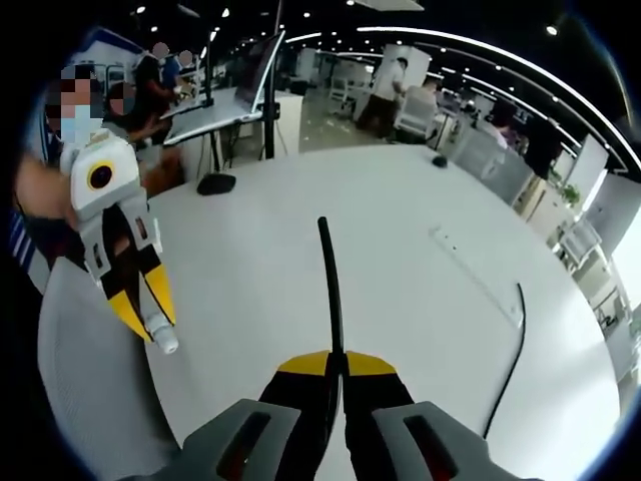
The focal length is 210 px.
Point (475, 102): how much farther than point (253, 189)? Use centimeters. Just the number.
249.4
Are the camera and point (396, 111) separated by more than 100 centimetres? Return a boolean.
True
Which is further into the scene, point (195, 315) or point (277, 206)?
point (277, 206)
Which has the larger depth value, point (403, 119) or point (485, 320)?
point (403, 119)
